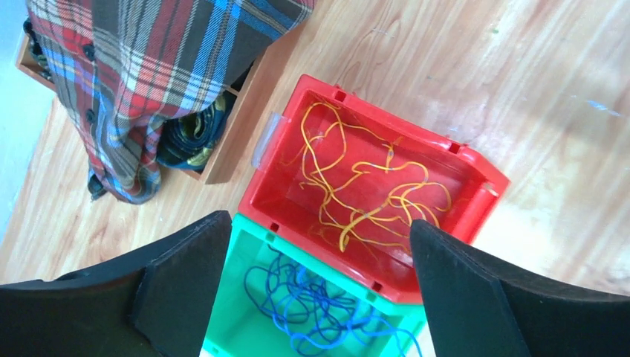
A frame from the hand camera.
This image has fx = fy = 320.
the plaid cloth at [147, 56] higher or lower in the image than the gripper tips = higher
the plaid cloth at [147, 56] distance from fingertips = 14.9 cm
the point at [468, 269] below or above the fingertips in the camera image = below
